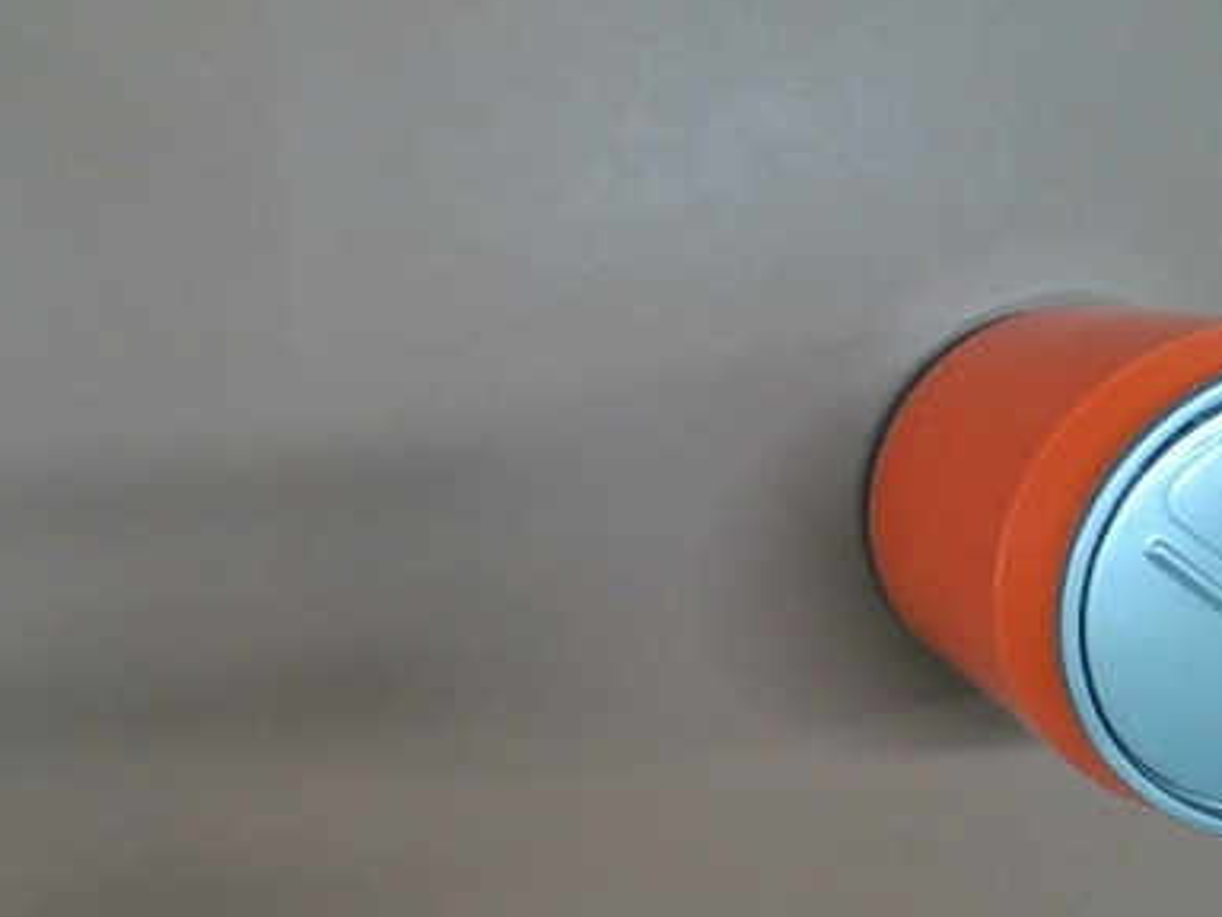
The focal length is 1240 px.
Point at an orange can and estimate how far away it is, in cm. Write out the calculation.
Location: (1217, 546)
Endpoints: (1196, 316), (1196, 823)
Apparent size = 823 − 316 = 507 px
Real size ≈ 17.1 cm
Depth = focal length × real size / apparent size = 1240 × 17.1 / 507 = 41.8 cm
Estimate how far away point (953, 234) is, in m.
0.56
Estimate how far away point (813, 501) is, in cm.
59.1
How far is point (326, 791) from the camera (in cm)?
63.0
